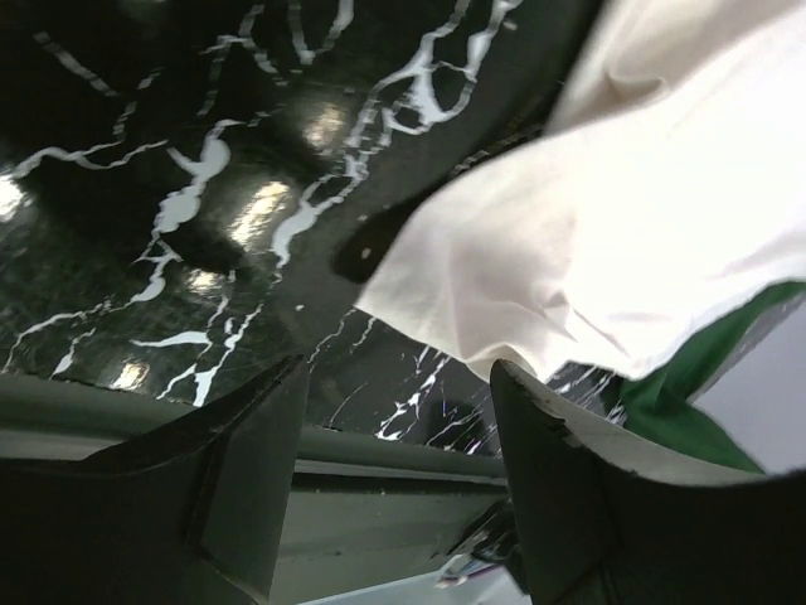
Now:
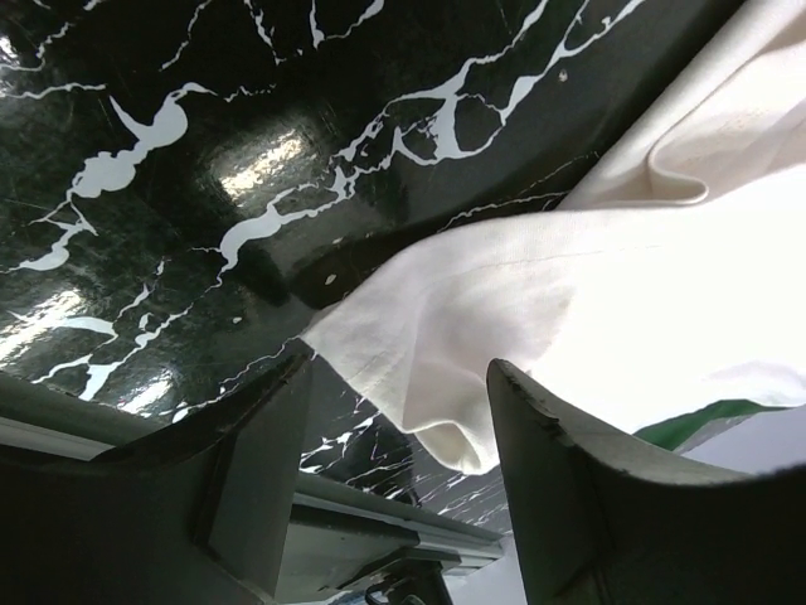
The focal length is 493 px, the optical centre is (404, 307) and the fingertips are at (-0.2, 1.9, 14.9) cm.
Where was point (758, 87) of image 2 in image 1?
out of view
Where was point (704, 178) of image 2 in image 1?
[666, 73]
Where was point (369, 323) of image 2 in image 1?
[407, 276]
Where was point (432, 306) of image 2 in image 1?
[456, 252]
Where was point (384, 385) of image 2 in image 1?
[435, 325]
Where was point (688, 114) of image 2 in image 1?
[628, 21]
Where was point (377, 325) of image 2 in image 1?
[414, 277]
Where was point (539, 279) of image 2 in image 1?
[543, 205]
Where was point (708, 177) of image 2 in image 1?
[670, 71]
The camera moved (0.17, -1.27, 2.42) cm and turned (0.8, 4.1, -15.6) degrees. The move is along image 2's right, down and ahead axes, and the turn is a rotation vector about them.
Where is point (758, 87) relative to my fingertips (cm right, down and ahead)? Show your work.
Match in image 1: out of view, so can't triangulate
Depth by eye ≈ 14.1 cm
Right of the camera ≈ 10.3 cm
Down from the camera ≈ -6.4 cm
From the fingertips = (right, down, depth) - fingertips = (10.3, -6.4, 14.1) - (-0.2, 1.9, 14.9) = (10.5, -8.3, -0.8) cm
Between the fingers? no
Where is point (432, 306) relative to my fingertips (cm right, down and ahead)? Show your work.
Match in image 1: (456, 252)
Lens distortion: small
Without the rotation = (456, 252) rotated by (-0.8, -4.1, 15.6) degrees = (433, 270)
Disparity in y = 270 - 306 = -36 px
Pixels from centre = 270 - 307 = -37 px
Depth = (focal length * move down - pixels from centre * move ahead) / disparity = (493 * (-1.27) - (-37) * 2.42) / (-36) = (-626.11 - (-89.54)) / (-36) = -536.57 / (-36) = 14.9 cm
Right of the camera = (x - centre x) * depth / focal length = (432 - 404) * 14.9 / 493 = 0.8 cm
Down from the camera = (y - centre y) * depth / focal length = (306 - 307) * 14.9 / 493 = 0.0 cm
From the fingertips = (right, down, depth) - fingertips = (0.8, 0.0, 14.9) - (-0.2, 1.9, 14.9) = (1.0, -1.9, 0.0) cm
Between the fingers? maybe
